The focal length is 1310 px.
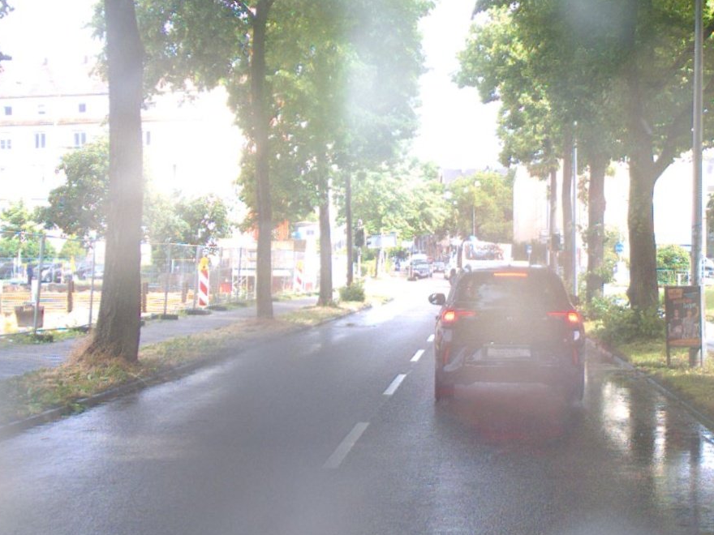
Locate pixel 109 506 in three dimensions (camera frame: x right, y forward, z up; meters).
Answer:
(-1.68, 9.25, -1.57)

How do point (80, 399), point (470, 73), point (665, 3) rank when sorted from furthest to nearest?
point (470, 73)
point (665, 3)
point (80, 399)

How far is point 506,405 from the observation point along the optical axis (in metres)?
14.5

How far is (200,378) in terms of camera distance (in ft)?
68.1

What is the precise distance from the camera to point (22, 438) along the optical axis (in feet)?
44.7

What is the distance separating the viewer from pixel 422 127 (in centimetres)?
4492

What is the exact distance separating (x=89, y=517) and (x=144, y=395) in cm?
937

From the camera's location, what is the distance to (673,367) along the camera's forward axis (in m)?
19.8

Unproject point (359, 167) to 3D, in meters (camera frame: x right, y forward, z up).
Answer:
(0.09, 44.30, 3.20)

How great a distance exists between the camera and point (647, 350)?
23.4 meters

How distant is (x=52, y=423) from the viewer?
1448cm

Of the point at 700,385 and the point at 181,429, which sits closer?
the point at 181,429

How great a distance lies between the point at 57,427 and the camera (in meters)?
14.7

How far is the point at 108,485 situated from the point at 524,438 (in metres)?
4.08

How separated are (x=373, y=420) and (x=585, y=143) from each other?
23.2 meters

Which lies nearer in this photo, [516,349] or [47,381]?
[516,349]

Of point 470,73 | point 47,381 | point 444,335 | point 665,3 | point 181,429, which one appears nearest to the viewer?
point 181,429

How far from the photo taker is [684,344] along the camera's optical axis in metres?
19.4

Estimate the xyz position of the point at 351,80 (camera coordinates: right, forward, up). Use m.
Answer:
(-0.16, 42.43, 5.73)

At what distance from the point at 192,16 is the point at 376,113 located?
56.6 feet

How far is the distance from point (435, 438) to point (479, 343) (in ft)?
7.97

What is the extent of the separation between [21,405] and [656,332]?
41.9ft

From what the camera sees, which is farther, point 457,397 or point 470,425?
point 457,397
